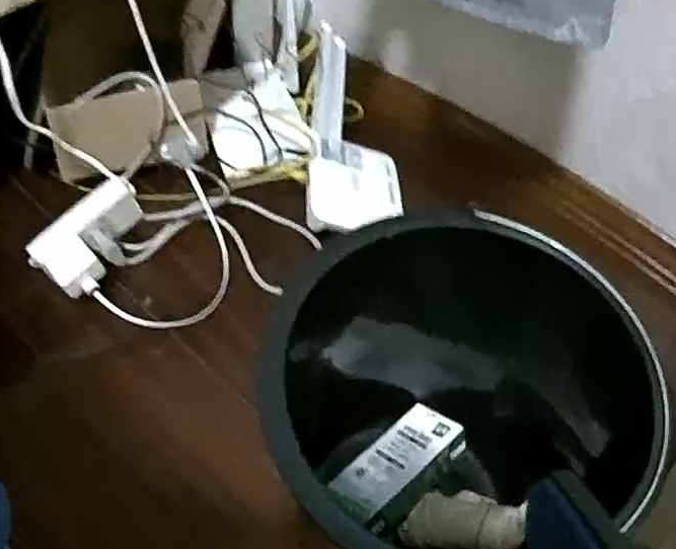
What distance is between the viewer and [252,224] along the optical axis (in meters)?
0.711

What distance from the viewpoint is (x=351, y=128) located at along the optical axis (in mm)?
831

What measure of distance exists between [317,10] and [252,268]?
0.422m

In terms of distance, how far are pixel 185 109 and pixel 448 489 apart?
0.525 metres

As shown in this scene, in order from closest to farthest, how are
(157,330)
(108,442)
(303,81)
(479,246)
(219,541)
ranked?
(479,246) → (219,541) → (108,442) → (157,330) → (303,81)

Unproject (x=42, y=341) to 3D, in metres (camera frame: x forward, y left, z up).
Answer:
(0.582, 0.302, -0.068)

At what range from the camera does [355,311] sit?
1.383 ft

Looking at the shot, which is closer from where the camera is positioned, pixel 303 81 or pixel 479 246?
pixel 479 246

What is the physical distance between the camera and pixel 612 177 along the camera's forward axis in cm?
68.1

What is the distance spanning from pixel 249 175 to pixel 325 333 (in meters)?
0.386

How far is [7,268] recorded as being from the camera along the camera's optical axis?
2.090ft

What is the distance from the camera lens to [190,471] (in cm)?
51.6

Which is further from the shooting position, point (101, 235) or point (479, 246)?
point (101, 235)

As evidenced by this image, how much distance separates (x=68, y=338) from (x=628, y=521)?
0.532 m

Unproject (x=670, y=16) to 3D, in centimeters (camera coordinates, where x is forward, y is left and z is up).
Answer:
(52.1, -34.0, 25.7)

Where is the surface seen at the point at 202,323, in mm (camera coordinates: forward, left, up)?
(616, 137, -50)

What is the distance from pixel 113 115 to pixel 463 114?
0.439 meters

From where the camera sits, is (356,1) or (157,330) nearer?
(157,330)

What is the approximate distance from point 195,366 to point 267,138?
0.328 meters

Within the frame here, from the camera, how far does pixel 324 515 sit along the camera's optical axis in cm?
26.9

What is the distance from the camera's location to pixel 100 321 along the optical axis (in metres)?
0.606

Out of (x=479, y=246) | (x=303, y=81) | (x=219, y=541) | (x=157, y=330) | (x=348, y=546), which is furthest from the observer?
(x=303, y=81)

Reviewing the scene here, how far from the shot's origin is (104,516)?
0.479 meters
